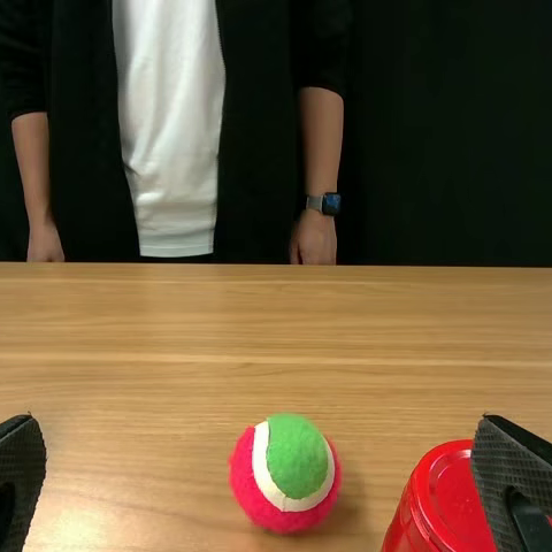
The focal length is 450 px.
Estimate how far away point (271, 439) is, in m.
0.257
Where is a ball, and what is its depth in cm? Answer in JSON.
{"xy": [284, 468], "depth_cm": 24.4}
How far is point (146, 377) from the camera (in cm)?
41.3
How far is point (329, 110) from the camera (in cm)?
67.9
